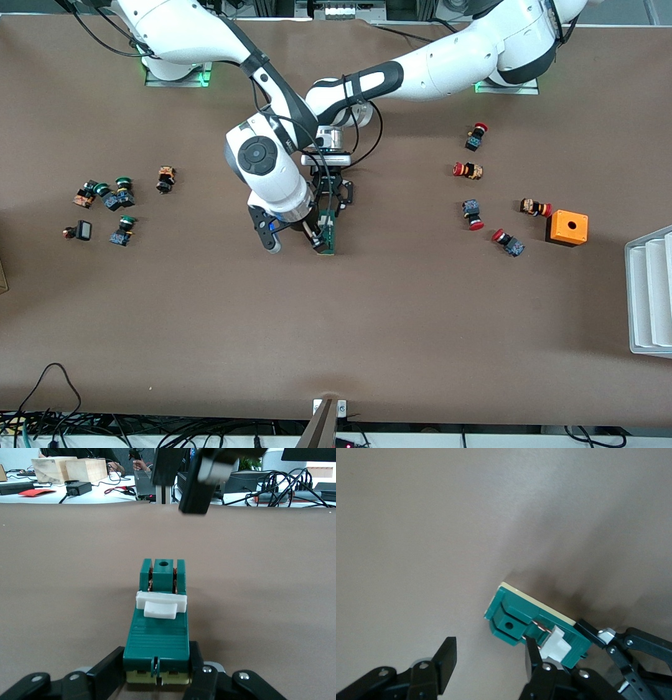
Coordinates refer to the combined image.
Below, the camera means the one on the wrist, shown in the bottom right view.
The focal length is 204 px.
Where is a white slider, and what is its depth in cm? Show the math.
Pixel: (556, 645)
Edge pixels: (546, 640), (566, 653)
Apparent span = √((566 - 546)² + (653 - 640)²) = 24 px
True span ≈ 2.5 cm
Depth = focal length · true span / apparent span = 204 · 2.5 / 24 = 21.2 cm
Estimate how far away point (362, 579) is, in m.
0.288
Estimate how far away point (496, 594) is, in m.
0.228
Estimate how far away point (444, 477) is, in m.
0.227
